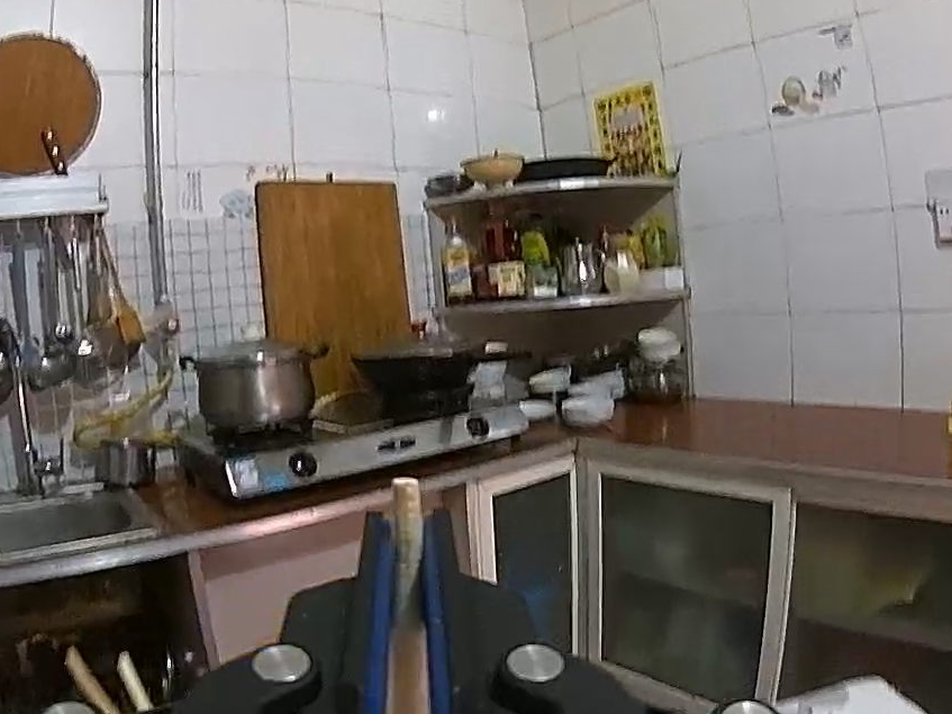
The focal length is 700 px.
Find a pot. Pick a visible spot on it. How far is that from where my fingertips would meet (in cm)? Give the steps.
Where the fingertips would meet: pixel (408, 539), depth ~ 12.9 cm
Pot: pixel (253, 383), depth ~ 133.8 cm
Forward = object depth - fingertip depth = 133.8 - 12.9 = 120.9 cm
Right of the fingertips ~ -29.4 cm
Down from the fingertips ~ 3.3 cm
Straight-line distance = sqrt(forward**2 + right**2 + down**2) = sqrt(120.9**2 + (-29.4)**2 + 3.3**2) = 124.5 cm
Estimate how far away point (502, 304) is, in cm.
189.6
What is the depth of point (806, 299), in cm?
157.3
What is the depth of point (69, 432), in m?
1.433
